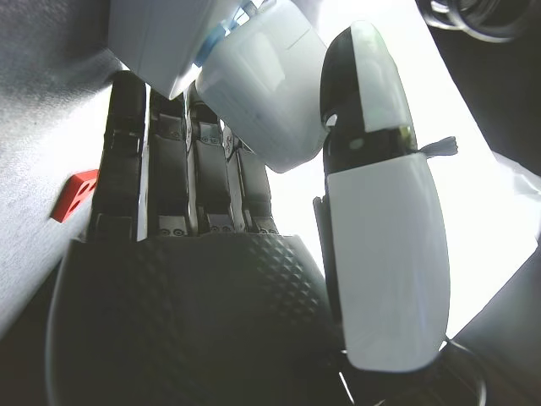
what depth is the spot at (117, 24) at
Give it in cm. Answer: About 10.3 cm.
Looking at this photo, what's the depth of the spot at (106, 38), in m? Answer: About 0.118 m from the camera.
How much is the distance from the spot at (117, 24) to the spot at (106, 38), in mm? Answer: About 21 mm.
